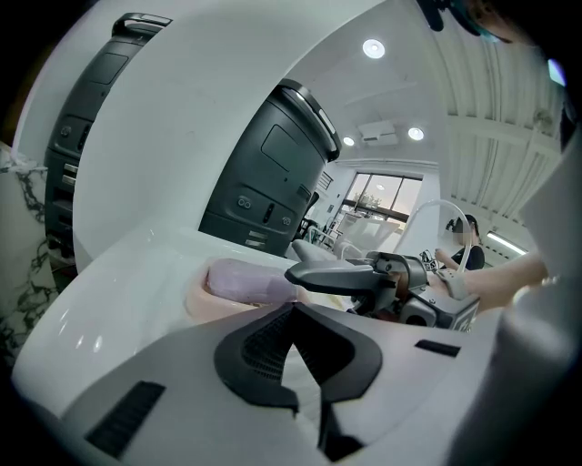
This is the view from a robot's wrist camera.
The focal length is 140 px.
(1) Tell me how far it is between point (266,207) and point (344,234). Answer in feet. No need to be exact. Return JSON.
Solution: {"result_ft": 3}
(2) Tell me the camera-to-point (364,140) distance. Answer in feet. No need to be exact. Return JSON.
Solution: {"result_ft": 15}
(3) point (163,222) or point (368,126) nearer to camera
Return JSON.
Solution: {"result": "point (163,222)"}
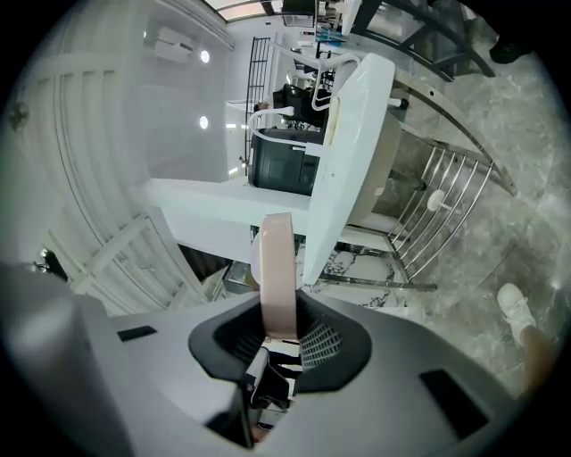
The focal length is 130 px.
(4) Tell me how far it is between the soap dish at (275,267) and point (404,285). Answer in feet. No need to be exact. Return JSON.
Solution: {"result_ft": 3}
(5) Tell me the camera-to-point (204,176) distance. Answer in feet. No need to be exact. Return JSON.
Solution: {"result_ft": 16}
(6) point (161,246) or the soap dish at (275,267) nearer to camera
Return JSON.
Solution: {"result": "soap dish at (275,267)"}
